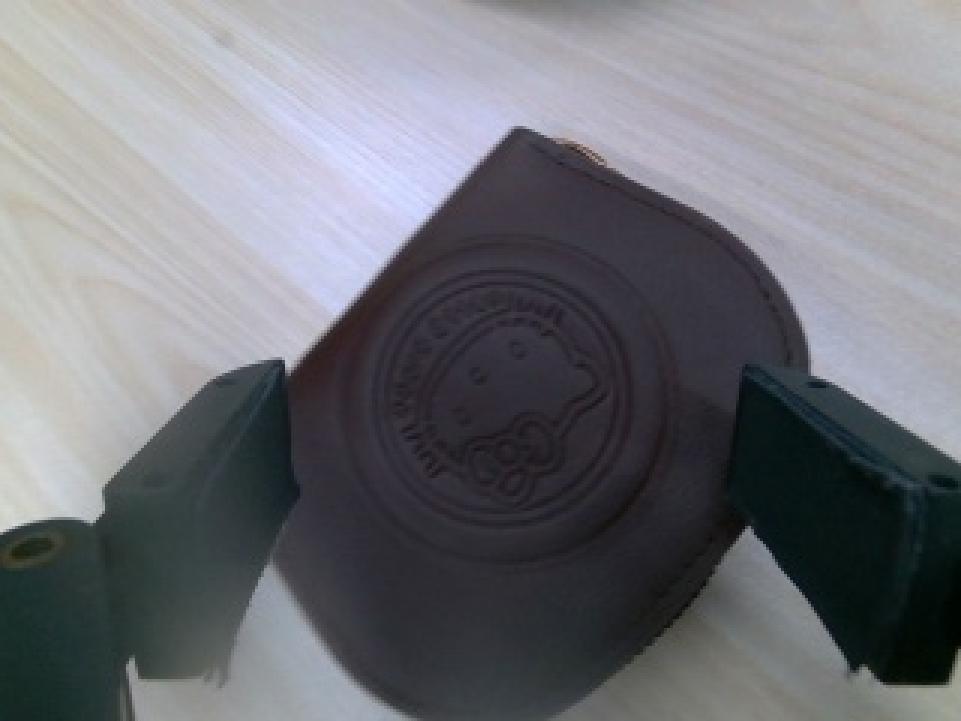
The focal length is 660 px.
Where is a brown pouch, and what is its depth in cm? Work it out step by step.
Position in the image: (512, 530)
Endpoints: (338, 657), (721, 230)
Apparent span = √((721 − 338)² + (657 − 230)²) = 574 px
True span ≈ 10.9 cm
Distance from the camera = focal length × true span ÷ apparent span = 660 × 10.9 ÷ 574 = 12.5 cm
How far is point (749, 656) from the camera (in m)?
0.130
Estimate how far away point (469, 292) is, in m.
0.131
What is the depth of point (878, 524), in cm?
6.7
